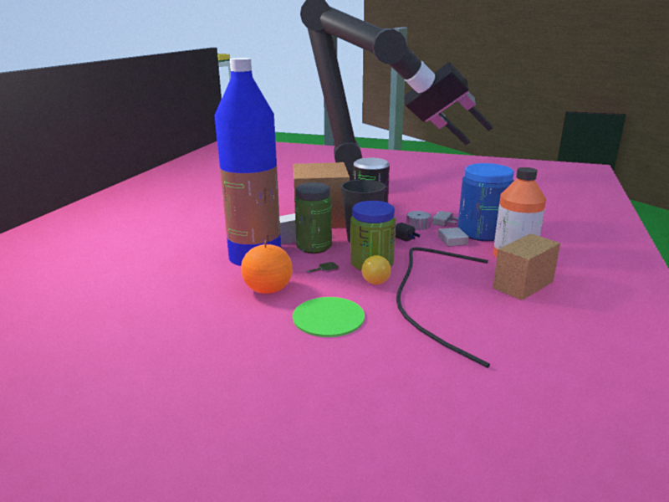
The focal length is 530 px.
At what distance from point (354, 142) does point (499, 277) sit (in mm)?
487

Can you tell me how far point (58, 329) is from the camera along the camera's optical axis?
680 mm

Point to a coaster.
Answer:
[329, 317]

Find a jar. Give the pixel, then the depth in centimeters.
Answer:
(372, 232), 78.6 centimeters

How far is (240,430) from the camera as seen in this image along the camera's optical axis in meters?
0.513

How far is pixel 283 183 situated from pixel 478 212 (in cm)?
51.3

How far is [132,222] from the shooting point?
3.368 feet

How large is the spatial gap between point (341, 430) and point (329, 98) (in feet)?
2.422

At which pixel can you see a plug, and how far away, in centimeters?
[453, 237], 90.5 centimeters

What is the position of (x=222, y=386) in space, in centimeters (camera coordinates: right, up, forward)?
(-12.2, -14.8, 57.3)

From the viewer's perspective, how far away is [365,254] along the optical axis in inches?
31.64

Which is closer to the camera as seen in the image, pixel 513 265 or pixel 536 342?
pixel 536 342

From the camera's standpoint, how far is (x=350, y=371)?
59.7cm

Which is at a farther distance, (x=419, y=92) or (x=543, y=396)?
(x=419, y=92)

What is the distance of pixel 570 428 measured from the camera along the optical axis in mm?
513

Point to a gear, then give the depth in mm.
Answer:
(419, 220), 972 mm

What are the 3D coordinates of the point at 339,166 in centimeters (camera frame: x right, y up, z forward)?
(1.0, 16.2, 101.2)

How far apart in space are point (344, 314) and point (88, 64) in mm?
839

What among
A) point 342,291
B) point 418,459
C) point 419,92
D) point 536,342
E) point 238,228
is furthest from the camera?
point 419,92

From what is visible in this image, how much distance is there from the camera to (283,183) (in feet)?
4.103

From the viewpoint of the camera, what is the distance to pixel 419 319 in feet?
2.286
